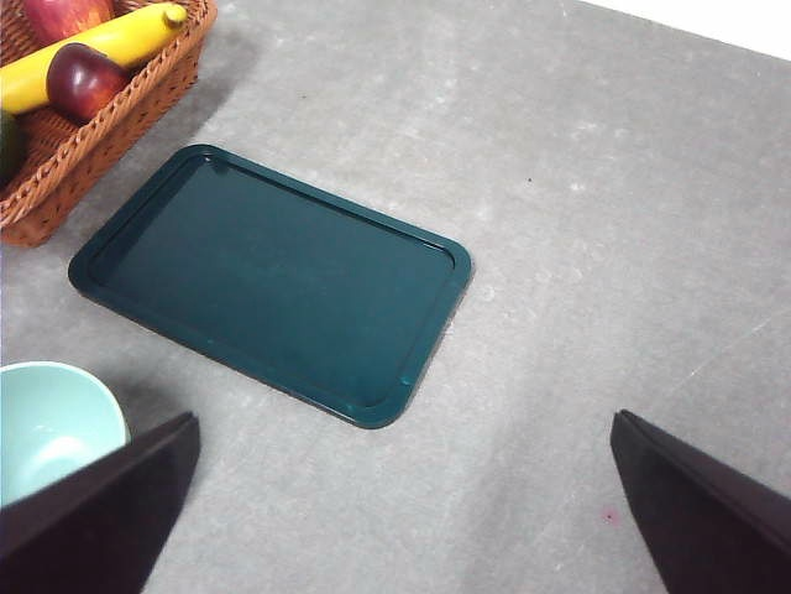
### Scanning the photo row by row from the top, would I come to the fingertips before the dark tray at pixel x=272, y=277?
no

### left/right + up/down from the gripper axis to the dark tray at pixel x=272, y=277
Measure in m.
0.100 m left / 0.067 m down

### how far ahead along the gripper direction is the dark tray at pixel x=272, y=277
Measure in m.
0.289 m

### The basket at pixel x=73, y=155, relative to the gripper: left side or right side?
left

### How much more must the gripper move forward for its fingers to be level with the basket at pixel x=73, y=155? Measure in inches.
11.9 in

